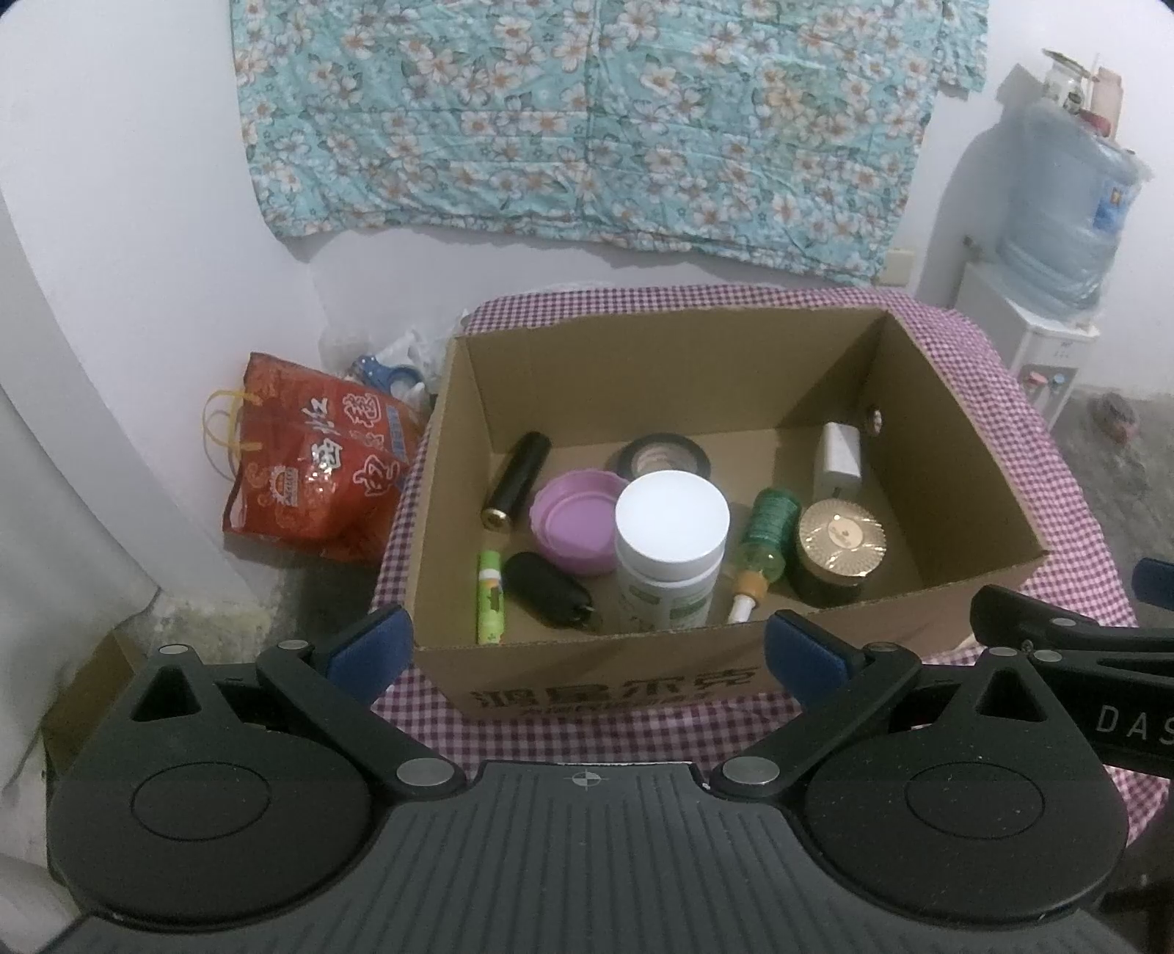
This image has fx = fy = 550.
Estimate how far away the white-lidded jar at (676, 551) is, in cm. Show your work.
Actual span: about 4.6 cm
Edge pixels: (616, 551), (723, 551)
Span in pixels = 723 - 616 = 107 px
Distance from the camera = focal length * actual span / span in pixels = 550 * 4.6 / 107 = 23.6 cm
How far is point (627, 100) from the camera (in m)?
0.733
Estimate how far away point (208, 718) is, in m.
0.061
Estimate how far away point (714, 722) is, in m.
0.272
